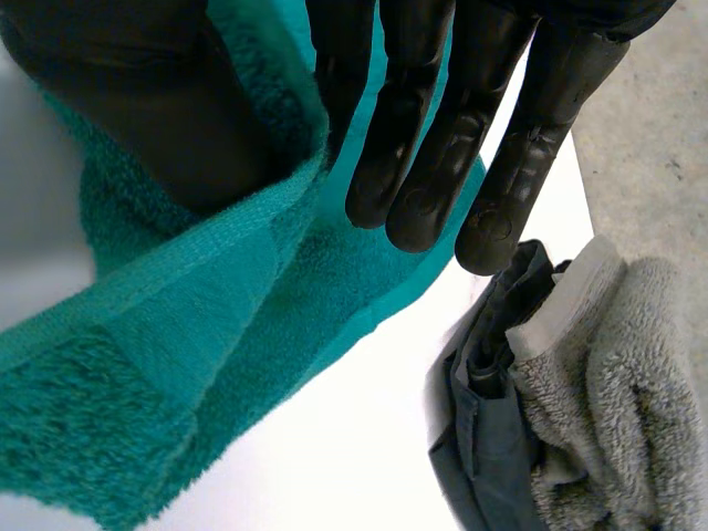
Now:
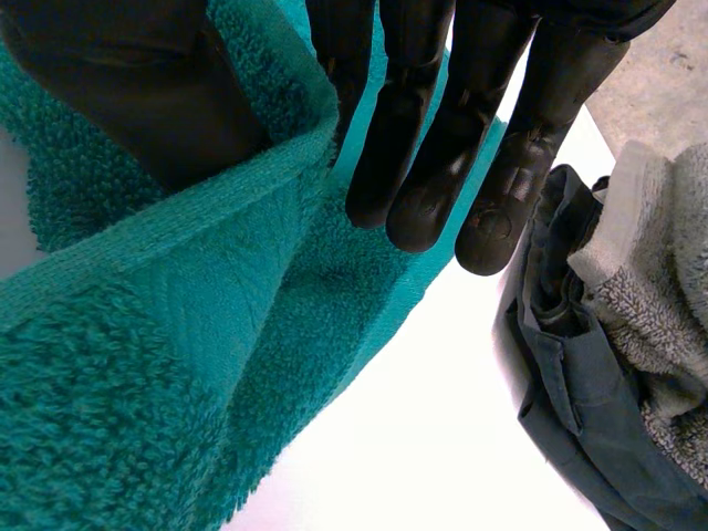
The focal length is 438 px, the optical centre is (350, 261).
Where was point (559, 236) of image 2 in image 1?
[511, 305]
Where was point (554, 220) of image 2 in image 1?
[512, 289]
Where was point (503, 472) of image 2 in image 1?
[402, 495]
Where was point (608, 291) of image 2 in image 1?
[529, 369]
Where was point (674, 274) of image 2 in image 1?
[584, 370]
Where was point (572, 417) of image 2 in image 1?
[471, 464]
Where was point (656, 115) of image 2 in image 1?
[640, 210]
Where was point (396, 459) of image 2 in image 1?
[313, 462]
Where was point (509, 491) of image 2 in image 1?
[402, 511]
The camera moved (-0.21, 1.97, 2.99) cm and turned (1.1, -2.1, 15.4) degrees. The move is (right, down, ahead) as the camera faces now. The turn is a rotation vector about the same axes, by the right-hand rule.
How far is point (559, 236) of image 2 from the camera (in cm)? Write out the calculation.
Match in image 1: (511, 305)
Lens distortion: small
Without the rotation = (511, 305) rotated by (-1.1, 2.1, -15.4) degrees = (537, 267)
Shift in y = 267 - 236 = 31 px
Pixels from centre = 267 - 261 = 6 px
Depth = (focal length * move down - pixels from centre * move ahead) / shift = (438 * 1.97 - 6 * 2.99) / 31 = (862.86 - 17.94) / 31 = 844.92 / 31 = 27.3 cm
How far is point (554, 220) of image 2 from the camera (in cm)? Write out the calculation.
Match in image 1: (512, 289)
Lens distortion: small
Without the rotation = (512, 289) rotated by (-1.1, 2.1, -15.4) degrees = (533, 251)
Shift in y = 251 - 220 = 31 px
Pixels from centre = 251 - 261 = -10 px
Depth = (focal length * move down - pixels from centre * move ahead) / shift = (438 * 1.97 - (-10) * 2.99) / 31 = (862.86 - (-29.9)) / 31 = 892.76 / 31 = 28.8 cm
